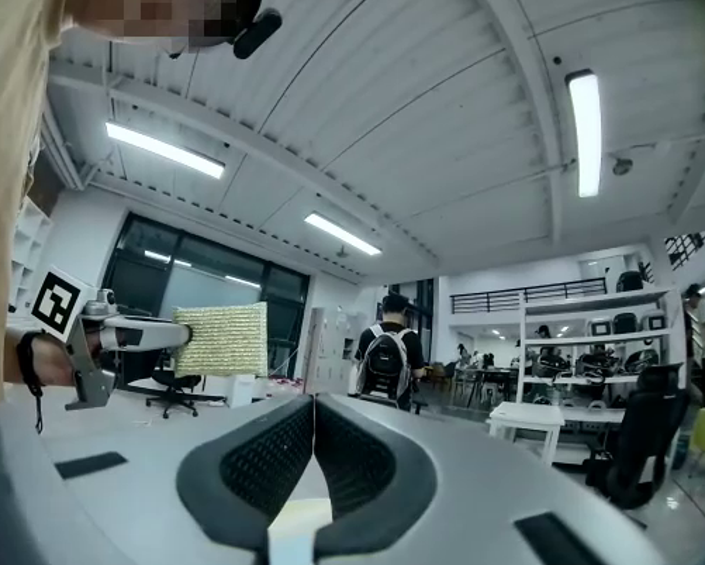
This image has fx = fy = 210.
[request] How far off is the point at (425, 296) from whoever took this picture, in m? A rough figure will do.
[reply] 7.3
[request] Could you figure out which of the cloth at (221, 338) and the point at (445, 328) is farther away?
[reply] point at (445, 328)
[request] camera to the point at (401, 140) distance pls
Use m. A rough figure will do.
[reply] 1.7
[request] Is the point at (273, 358) nearer to the point the photo was taken from than the point at (206, 192)?
[reply] No.
[request] From the cloth at (221, 338), how far is the point at (273, 358), in m? A rough figure will do.
[reply] 4.1
[request] Of the point at (158, 257) and the point at (408, 264), which sits deeper in the scene?
[reply] point at (408, 264)
